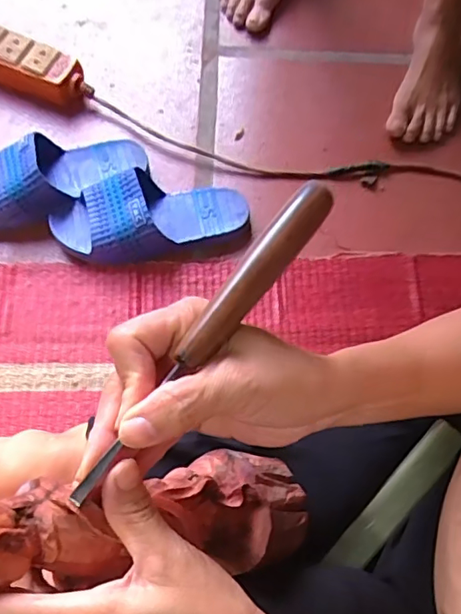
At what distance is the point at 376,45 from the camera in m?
0.980

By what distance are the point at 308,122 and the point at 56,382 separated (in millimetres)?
476

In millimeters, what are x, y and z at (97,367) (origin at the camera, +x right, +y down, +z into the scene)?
(-146, 77, 583)

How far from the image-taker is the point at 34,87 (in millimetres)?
755

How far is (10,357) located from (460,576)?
0.499 meters

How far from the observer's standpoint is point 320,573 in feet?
1.165

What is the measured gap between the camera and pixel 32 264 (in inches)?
25.41

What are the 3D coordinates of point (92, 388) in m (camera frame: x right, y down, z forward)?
(-0.149, 0.098, 0.568)

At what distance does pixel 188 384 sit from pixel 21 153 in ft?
1.672

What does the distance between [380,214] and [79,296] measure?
377 millimetres

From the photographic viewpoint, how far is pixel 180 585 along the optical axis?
213 mm

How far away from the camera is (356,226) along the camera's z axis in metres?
0.682

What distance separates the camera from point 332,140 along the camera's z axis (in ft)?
2.527

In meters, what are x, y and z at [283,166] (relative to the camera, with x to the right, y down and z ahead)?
(0.068, -0.154, 0.723)

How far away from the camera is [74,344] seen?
23.49 inches

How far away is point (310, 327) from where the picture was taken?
61.2cm
